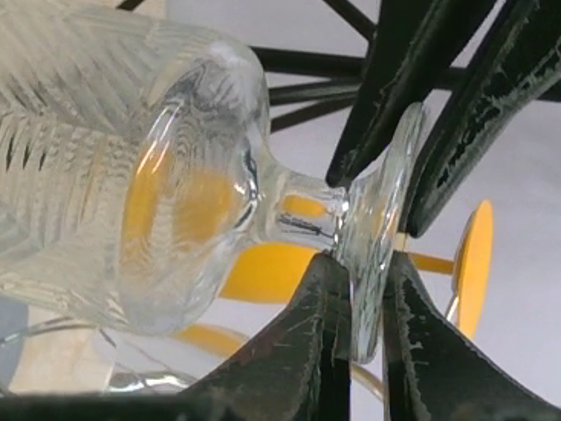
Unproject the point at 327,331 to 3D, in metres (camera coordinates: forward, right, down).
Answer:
(0.098, 0.007, 0.017)

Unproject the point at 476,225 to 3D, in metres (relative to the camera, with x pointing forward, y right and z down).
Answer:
(0.320, 0.098, 0.008)

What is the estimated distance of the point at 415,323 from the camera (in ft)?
0.317

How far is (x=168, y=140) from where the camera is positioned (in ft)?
0.409

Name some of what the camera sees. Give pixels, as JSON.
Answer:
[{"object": "wine glass", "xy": [28, 163]}]

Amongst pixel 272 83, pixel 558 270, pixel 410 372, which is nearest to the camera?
pixel 410 372

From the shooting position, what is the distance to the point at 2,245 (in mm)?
135

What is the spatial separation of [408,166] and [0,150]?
75 millimetres

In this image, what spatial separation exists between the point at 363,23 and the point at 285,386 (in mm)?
427

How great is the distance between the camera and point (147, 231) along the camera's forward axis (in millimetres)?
127

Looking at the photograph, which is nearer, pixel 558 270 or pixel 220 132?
pixel 220 132

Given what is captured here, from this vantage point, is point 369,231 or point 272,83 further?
point 272,83

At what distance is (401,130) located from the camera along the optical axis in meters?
0.125

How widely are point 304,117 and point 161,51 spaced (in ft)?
1.400

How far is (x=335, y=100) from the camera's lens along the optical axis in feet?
1.456

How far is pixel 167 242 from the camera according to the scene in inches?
5.13

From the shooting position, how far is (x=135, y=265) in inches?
5.06

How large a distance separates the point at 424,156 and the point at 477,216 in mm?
209
